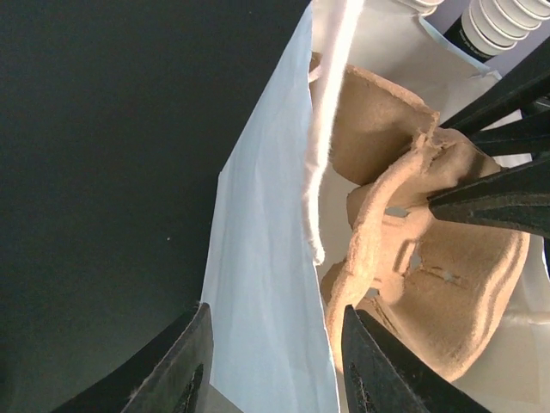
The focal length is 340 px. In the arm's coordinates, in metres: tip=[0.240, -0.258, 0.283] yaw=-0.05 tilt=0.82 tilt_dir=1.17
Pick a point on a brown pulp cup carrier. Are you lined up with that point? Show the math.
Brown pulp cup carrier: at (443, 277)
Spot straight below the gripper: (185, 317)
Error right in the picture ≈ 0.102 m
Error up in the picture ≈ 0.021 m
Picture right, in the arm's axes = (cos(yaw), sin(yaw)) = (cos(-0.05), sin(-0.05)) = (0.999, -0.050)
Picture up, in the arm's axes = (-sin(yaw), cos(yaw)) = (0.050, 0.999)
Move = error right × picture right + error up × picture up = 0.102 × (0.999, -0.050) + 0.021 × (0.050, 0.999) = (0.103, 0.016) m
Target = tip + move = (0.240, -0.258) + (0.103, 0.016) = (0.343, -0.242) m
Length of the move = √(0.103² + 0.016²) = 0.104 m
Lined up (within 0.02 m)? 0.104 ≥ 0.02, so no
